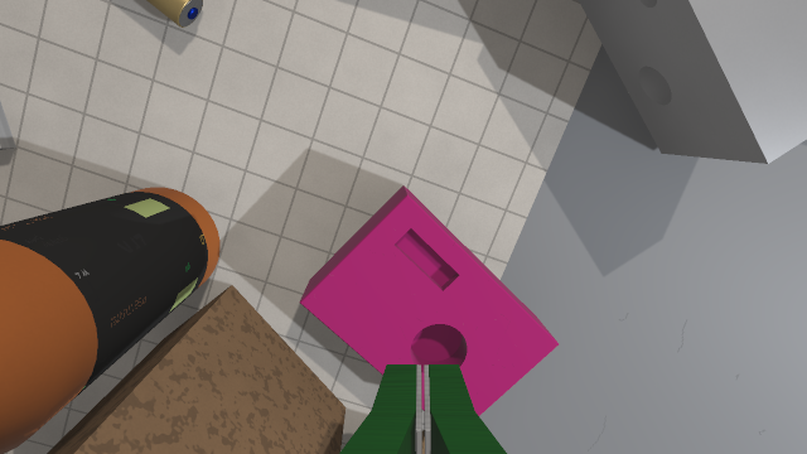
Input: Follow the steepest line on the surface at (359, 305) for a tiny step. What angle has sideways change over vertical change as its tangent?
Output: About 90 deg
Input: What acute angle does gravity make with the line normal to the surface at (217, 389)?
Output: About 90 deg
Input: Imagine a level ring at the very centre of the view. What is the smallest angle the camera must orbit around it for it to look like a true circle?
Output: About 13 deg
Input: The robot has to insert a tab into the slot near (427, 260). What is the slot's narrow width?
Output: About 0.009 m
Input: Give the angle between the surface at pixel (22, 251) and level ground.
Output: About 89 deg
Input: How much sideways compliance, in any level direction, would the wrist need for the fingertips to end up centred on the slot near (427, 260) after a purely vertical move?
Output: About 0.027 m
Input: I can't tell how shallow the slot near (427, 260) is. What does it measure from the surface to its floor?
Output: About 0.005 m
